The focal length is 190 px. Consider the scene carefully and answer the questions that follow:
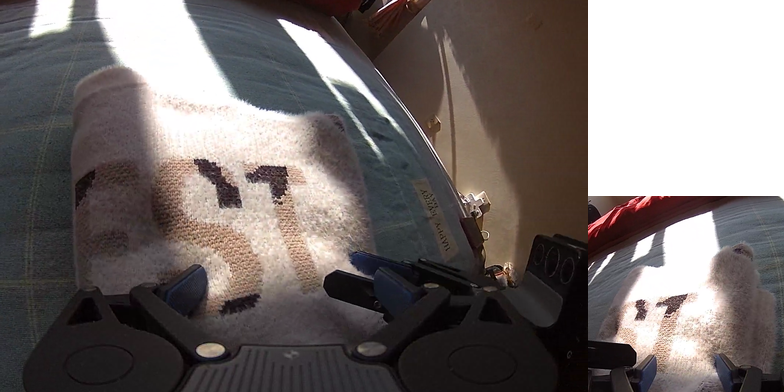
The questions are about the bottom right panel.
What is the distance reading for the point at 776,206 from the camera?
18.11 inches

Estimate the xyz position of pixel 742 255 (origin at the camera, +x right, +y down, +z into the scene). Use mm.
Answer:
(66, -45, 216)

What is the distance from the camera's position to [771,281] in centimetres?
26.3

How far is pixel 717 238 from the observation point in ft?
1.449

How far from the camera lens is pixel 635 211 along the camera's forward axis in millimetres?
833

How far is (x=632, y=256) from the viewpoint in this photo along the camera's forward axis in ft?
2.134

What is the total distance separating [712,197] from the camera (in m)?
0.717

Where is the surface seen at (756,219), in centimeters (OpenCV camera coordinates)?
(17.4, -19.1, 43.9)

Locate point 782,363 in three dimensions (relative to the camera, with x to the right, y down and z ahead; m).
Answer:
(0.102, 0.071, 0.174)

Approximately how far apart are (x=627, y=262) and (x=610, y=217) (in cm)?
60.1

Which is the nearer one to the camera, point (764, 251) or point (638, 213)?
point (764, 251)

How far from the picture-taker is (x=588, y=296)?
57.7 centimetres

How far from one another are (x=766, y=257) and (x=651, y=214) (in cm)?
66.1

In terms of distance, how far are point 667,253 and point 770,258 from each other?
294mm

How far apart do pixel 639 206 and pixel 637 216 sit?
0.055m

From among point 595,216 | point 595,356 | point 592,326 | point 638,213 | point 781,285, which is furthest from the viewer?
point 595,216

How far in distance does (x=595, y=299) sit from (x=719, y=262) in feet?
1.416

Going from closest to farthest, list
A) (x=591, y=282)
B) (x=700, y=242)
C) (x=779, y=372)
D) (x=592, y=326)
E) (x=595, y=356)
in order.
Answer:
(x=595, y=356)
(x=779, y=372)
(x=592, y=326)
(x=700, y=242)
(x=591, y=282)

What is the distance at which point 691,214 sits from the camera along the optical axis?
69.9cm

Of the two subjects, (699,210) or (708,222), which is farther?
(699,210)

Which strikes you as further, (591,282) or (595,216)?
(595,216)

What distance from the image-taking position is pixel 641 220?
0.846m

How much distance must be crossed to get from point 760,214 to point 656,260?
30.8cm
